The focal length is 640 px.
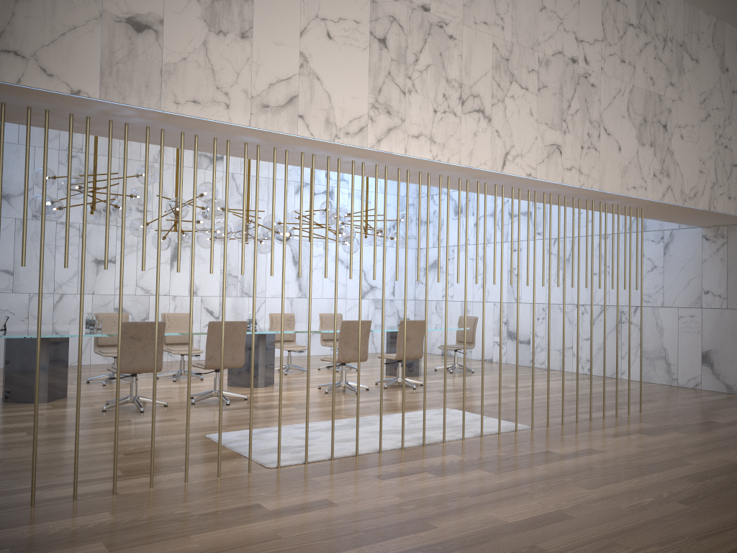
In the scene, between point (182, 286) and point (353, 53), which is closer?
point (353, 53)

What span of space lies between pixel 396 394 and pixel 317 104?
492 centimetres

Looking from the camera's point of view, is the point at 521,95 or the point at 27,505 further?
the point at 521,95

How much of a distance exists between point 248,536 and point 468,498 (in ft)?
4.96

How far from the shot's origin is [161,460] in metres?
5.03

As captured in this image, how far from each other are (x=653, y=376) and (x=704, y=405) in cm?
212

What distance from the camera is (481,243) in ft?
45.2

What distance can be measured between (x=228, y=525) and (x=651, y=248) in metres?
9.00

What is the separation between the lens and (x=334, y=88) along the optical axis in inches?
192

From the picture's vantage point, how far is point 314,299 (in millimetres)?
13964

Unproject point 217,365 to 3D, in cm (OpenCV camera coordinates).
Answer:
(-180, 106, 761)

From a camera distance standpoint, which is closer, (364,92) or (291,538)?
(291,538)

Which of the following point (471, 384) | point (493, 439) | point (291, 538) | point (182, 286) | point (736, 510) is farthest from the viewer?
point (182, 286)

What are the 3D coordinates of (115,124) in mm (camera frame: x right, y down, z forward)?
(-1788, -1071, 4511)

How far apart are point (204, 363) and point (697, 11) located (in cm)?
750

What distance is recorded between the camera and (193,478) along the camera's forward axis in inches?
180

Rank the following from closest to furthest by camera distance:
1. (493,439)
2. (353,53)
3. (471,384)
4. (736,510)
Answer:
(736,510) → (353,53) → (493,439) → (471,384)

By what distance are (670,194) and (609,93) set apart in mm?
1548

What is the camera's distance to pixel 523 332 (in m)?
12.7

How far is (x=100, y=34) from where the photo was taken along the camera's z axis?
3.92 meters

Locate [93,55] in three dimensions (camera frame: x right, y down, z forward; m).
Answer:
(-1.68, -1.35, 3.89)

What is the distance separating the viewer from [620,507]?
4.13 meters

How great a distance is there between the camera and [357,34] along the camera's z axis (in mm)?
5012
